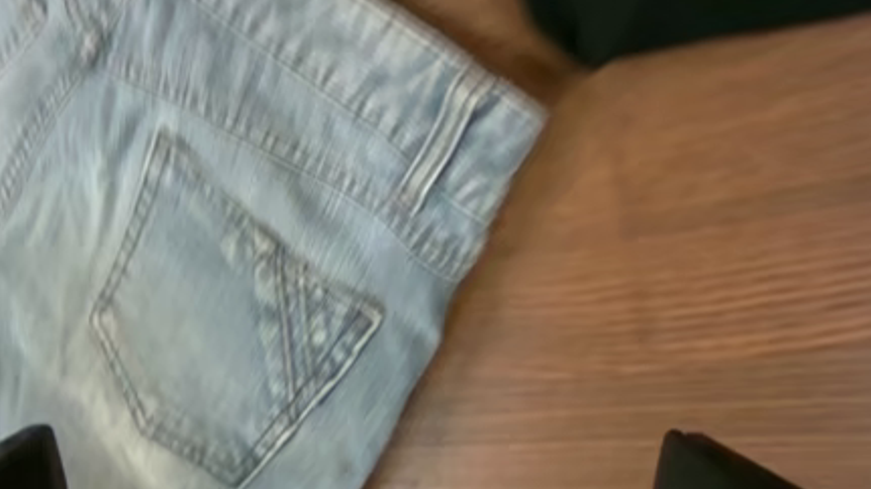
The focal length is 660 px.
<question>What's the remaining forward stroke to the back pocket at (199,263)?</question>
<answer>194 millimetres</answer>
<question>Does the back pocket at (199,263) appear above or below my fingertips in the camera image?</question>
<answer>Above</answer>
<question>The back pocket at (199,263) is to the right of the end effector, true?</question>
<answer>No</answer>
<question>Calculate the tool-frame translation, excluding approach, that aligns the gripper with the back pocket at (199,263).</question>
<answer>Left: 81 millimetres, down: 72 millimetres</answer>
